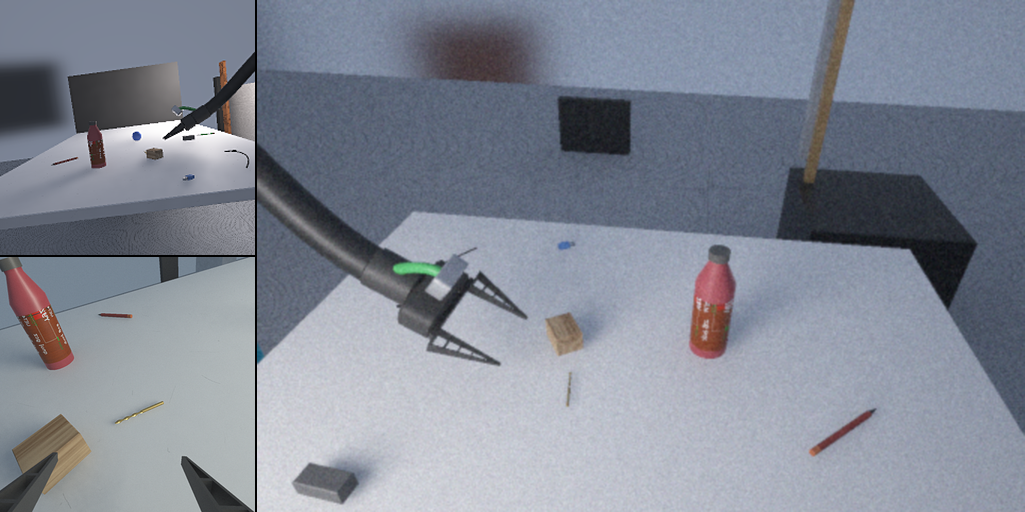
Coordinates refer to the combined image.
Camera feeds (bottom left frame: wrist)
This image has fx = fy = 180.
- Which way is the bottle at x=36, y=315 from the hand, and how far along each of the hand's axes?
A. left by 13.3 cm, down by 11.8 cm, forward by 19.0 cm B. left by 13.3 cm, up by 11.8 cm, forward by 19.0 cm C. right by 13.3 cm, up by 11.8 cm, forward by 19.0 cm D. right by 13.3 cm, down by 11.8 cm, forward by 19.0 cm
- B. left by 13.3 cm, up by 11.8 cm, forward by 19.0 cm
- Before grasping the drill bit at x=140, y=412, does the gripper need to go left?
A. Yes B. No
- B. No
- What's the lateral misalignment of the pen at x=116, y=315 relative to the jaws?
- Left by 1.6 cm.
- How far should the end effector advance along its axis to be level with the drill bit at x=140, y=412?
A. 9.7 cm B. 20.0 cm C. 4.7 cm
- A. 9.7 cm
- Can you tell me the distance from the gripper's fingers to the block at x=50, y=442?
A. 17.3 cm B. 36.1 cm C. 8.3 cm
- C. 8.3 cm
